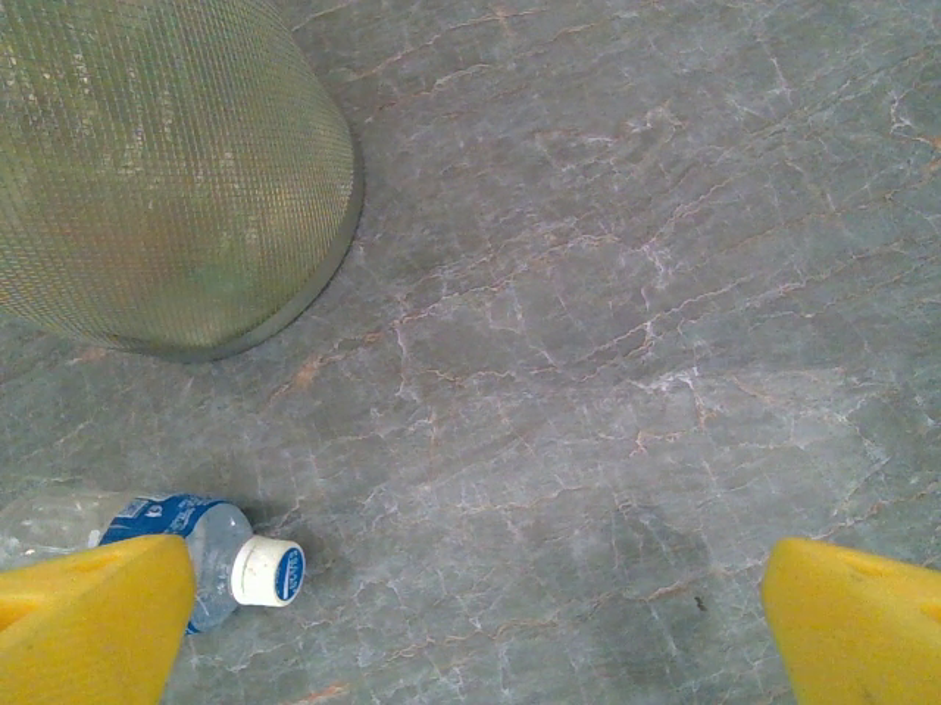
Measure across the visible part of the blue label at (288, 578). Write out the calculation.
Physical span ≈ 2.4 cm
Edge pixels: (285, 600), (294, 548)
Span in the image = √((294 − 285)² + (600 − 548)²) = 53 px
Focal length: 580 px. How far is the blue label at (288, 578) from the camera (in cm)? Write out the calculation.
Depth = focal length × physical span ÷ span in the image = 580 × 2.4 ÷ 53 = 26.3 cm
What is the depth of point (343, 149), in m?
0.342
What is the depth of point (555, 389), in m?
0.300
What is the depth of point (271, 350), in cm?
35.2
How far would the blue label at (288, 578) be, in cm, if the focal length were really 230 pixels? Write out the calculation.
Depth = focal length × physical span ÷ span in the image = 230 × 2.4 ÷ 53 = 10.4 cm
